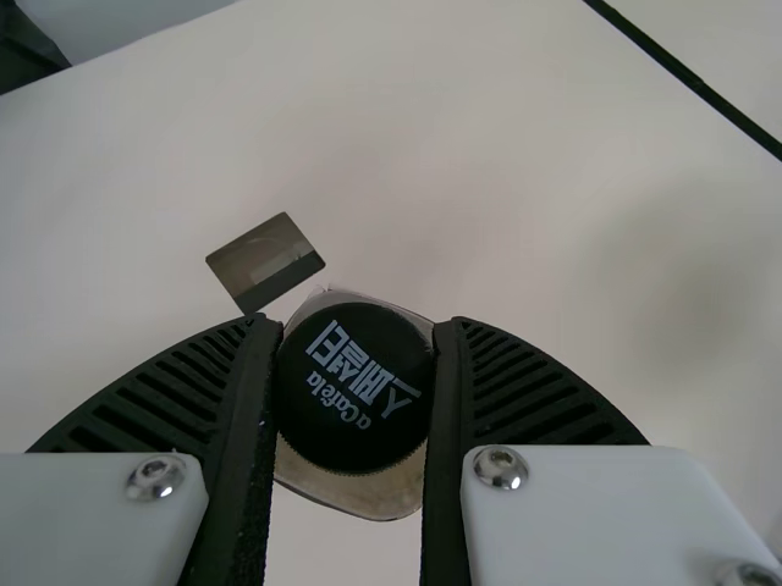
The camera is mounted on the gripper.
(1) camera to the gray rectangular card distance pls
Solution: Looks like 31.1 cm.
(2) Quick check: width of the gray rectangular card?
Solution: That'd be about 6.0 cm.
